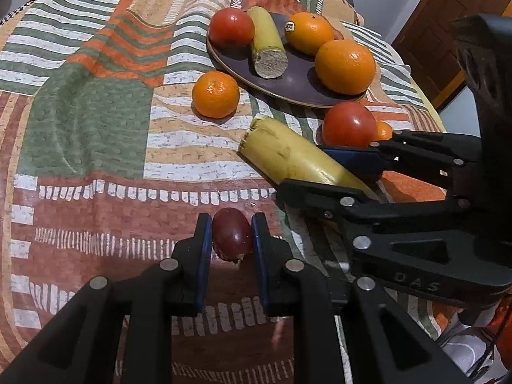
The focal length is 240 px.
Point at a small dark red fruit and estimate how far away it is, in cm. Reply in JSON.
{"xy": [231, 230], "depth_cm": 11.1}
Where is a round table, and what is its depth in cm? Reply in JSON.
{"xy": [87, 113], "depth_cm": 15.1}
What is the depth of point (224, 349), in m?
0.089
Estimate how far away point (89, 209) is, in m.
0.120
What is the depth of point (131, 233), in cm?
11.7
